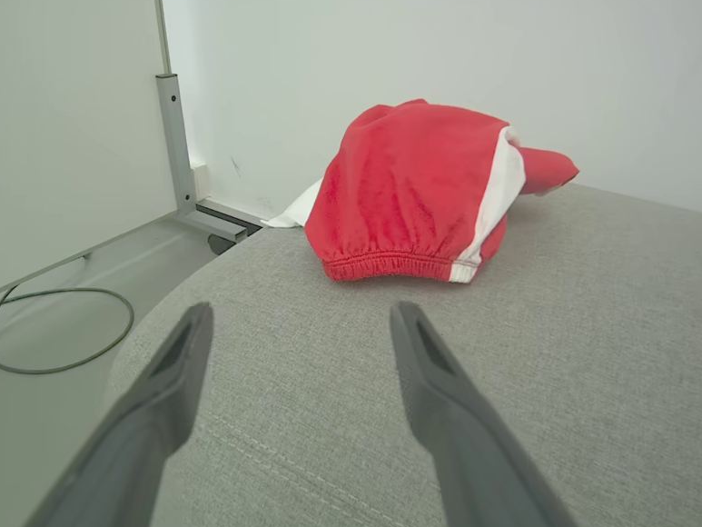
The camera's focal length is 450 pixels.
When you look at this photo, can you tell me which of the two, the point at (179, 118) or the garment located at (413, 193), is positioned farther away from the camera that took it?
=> the point at (179, 118)
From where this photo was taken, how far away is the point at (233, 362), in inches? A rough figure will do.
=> 11 inches
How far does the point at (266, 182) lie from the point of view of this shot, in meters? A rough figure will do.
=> 0.99 meters
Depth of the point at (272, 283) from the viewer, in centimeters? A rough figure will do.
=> 33 centimeters
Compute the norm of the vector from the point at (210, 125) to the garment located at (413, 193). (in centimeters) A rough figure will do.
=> 83 centimeters
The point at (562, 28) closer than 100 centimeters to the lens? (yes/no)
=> yes
